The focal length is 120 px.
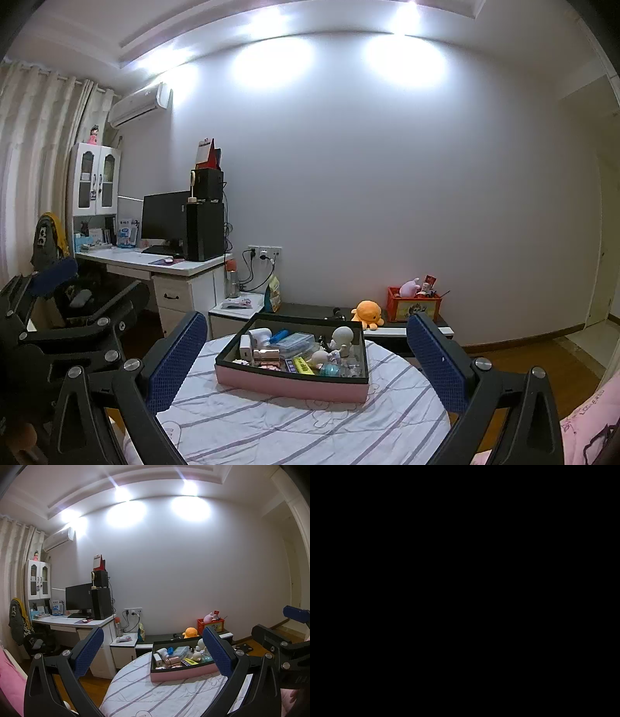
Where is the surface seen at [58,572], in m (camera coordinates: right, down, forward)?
(-1.738, -0.363, 1.697)

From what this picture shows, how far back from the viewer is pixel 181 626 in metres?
1.547

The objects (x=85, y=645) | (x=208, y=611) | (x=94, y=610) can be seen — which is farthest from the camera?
(x=208, y=611)

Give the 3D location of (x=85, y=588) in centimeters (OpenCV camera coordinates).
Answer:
(-92.5, -5.9, 146.8)

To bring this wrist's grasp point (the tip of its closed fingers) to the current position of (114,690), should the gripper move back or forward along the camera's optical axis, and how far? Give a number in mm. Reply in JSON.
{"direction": "forward", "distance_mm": 147}

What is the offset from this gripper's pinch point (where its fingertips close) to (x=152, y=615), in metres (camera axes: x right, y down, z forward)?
(-0.002, 0.264, 1.441)

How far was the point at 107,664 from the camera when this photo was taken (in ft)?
3.558

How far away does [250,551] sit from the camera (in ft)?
4.720

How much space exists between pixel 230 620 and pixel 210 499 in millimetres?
2099

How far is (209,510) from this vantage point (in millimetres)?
1480

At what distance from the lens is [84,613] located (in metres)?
1.534

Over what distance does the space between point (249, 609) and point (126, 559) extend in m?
2.088

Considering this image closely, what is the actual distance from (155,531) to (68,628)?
170.4cm

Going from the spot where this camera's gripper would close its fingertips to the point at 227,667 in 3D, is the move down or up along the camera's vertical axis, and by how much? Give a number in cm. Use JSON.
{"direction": "down", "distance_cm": 1.9}

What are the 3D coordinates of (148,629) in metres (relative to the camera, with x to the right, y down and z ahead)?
(-0.045, 0.510, 1.578)

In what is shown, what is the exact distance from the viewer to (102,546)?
63.28 inches

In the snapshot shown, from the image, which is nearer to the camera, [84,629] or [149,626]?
[84,629]

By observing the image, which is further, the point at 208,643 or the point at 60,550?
the point at 60,550

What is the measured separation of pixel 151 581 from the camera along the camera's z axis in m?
1.561

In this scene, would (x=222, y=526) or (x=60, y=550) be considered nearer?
(x=222, y=526)

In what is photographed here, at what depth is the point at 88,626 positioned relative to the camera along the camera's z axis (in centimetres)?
106.8

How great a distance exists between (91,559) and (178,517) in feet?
4.833

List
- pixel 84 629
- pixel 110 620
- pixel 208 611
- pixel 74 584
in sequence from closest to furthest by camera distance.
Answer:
1. pixel 84 629
2. pixel 110 620
3. pixel 208 611
4. pixel 74 584

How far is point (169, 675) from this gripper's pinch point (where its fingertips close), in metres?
0.317

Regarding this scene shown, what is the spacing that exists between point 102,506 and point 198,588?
211.0 centimetres

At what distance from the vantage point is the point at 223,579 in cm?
149.4

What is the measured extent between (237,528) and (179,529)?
110.6cm
